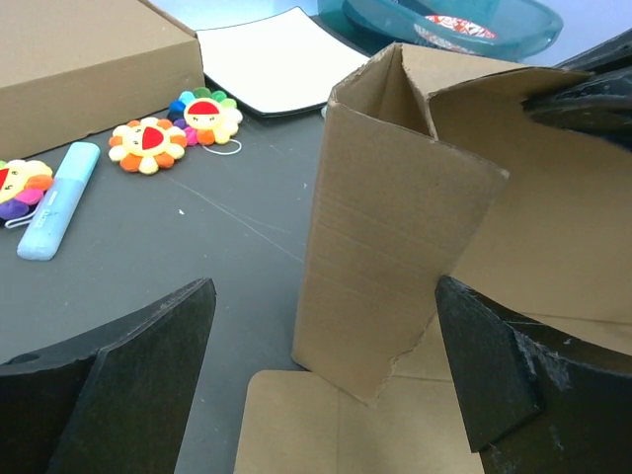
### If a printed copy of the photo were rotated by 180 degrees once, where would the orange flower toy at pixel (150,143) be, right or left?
right

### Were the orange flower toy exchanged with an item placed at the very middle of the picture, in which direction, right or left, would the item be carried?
left

